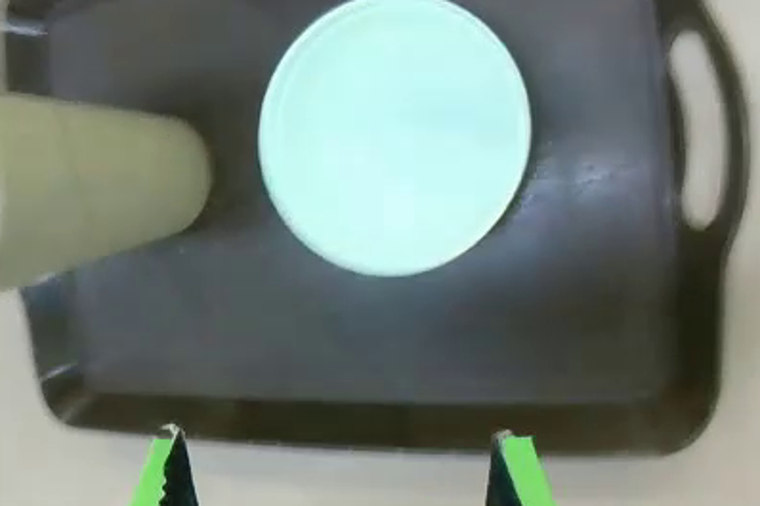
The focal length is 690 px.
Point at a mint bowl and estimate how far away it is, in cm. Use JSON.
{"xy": [398, 132], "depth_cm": 31.9}
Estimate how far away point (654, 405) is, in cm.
30.2
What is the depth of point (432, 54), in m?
0.29
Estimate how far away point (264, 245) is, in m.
0.37
